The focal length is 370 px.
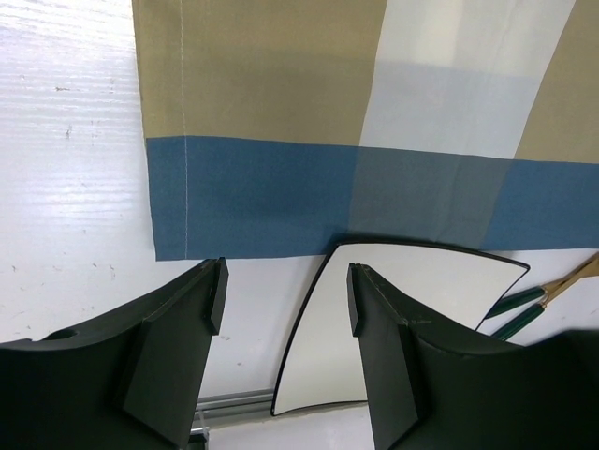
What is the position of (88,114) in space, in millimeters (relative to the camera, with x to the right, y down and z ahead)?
(-127, -68, 220)

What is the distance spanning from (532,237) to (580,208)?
55mm

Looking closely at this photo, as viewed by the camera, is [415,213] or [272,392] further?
[272,392]

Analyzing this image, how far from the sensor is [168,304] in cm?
9.7

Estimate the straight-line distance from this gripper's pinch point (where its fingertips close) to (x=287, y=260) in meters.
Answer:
0.162

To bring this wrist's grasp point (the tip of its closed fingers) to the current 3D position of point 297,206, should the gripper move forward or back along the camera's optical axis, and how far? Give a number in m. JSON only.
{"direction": "forward", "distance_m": 0.131}

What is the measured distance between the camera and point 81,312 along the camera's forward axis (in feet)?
0.950

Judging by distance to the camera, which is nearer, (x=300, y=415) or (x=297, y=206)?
(x=297, y=206)

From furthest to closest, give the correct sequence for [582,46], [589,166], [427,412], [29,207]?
[589,166] → [582,46] → [29,207] → [427,412]

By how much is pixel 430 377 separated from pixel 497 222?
31.7 centimetres

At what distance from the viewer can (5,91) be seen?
0.204m

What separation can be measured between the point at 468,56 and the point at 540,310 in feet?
1.064

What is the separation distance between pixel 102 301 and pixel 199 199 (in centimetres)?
12.0

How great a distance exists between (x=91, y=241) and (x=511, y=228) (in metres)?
0.357

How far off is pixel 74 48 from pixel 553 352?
0.819 feet

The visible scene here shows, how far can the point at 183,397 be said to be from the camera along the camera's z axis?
0.107 m

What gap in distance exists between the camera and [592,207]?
35.6 centimetres

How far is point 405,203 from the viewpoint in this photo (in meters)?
0.302

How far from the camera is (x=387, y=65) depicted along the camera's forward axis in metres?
0.244

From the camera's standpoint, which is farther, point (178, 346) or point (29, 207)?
point (29, 207)

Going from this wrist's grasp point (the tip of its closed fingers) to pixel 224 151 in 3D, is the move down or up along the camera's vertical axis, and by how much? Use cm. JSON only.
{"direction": "up", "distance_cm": 6.8}

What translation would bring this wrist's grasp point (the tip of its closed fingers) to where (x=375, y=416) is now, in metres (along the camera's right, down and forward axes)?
(0.029, 0.039, -0.041)

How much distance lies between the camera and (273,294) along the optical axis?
328 mm

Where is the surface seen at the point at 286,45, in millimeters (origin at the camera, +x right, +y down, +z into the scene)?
(-8, -112, 225)

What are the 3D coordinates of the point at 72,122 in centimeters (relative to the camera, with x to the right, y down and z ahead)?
(-13.7, -6.4, 22.0)

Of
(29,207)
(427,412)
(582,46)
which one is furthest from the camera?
(582,46)

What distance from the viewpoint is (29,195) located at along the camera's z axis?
23.5 centimetres
